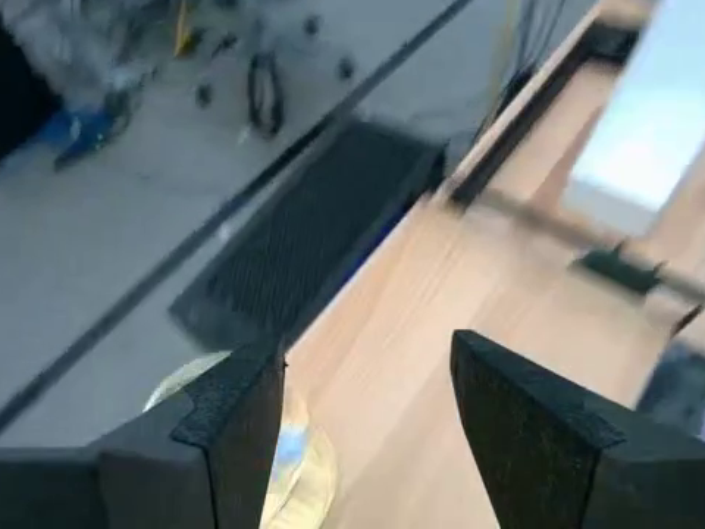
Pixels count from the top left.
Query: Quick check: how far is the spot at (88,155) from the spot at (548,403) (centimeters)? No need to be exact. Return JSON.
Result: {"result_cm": 224}
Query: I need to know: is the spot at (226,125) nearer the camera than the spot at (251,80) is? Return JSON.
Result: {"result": false}
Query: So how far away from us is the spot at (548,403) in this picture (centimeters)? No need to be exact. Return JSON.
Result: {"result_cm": 7}
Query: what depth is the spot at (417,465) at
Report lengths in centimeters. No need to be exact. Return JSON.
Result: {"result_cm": 28}
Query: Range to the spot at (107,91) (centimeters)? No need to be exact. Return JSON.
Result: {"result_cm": 210}
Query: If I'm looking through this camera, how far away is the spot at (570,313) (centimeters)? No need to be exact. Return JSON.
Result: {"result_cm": 32}
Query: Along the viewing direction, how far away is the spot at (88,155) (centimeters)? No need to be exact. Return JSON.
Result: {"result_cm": 194}
